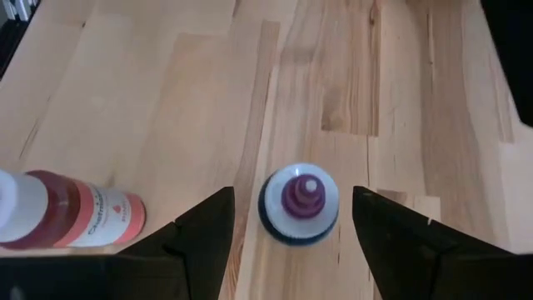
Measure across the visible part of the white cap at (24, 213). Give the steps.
Real size ≈ 2.4 cm
Edge pixels: (24, 175), (24, 236)
Size in pixels = 236 - 175 = 61 px
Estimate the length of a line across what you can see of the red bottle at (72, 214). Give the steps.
Real size ≈ 3.2 cm
Edge pixels: (72, 179), (72, 246)
Size in pixels = 246 - 179 = 67 px
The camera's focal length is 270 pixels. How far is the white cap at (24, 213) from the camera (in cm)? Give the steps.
Depth = focal length * real size / size in pixels = 270 * 2.4 / 61 = 10.6 cm
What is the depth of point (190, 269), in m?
0.062
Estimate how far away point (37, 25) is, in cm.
24.9
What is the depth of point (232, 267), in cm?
17.8
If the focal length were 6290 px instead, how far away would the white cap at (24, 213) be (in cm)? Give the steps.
Depth = focal length * real size / size in pixels = 6290 * 2.4 / 61 = 247.5 cm
